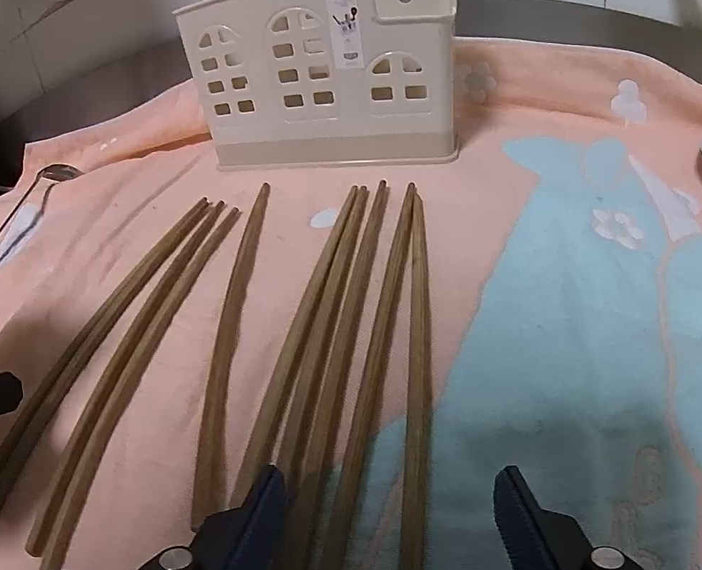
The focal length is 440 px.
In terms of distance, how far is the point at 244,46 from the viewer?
266 mm

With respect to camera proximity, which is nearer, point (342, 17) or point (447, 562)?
point (447, 562)

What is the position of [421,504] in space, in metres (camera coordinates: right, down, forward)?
(0.021, 0.067, 0.122)

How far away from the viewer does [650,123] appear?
31.8 centimetres

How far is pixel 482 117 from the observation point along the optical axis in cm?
35.6

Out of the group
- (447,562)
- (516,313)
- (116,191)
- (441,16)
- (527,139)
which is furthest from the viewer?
(116,191)

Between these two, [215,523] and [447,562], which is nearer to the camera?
[215,523]

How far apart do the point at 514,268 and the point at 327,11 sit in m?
0.193

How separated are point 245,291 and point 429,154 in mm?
163

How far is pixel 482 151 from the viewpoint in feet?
1.011

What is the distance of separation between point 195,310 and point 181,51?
1.064ft

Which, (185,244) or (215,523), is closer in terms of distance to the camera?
(215,523)

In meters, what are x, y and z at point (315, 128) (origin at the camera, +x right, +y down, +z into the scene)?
(-0.026, -0.111, 0.299)

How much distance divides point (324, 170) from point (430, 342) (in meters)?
0.179

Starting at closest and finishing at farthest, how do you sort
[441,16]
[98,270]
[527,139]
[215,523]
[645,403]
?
1. [215,523]
2. [645,403]
3. [441,16]
4. [98,270]
5. [527,139]

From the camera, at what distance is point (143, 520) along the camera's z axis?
12.9 centimetres

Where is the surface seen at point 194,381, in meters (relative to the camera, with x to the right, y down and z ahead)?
(-0.067, 0.039, 0.175)

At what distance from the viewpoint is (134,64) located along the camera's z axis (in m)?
0.398

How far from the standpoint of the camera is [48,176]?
38.2 cm

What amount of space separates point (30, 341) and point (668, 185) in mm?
444

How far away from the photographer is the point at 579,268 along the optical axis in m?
0.196

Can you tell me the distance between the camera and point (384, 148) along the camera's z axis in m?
0.299

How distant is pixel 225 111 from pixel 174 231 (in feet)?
0.348
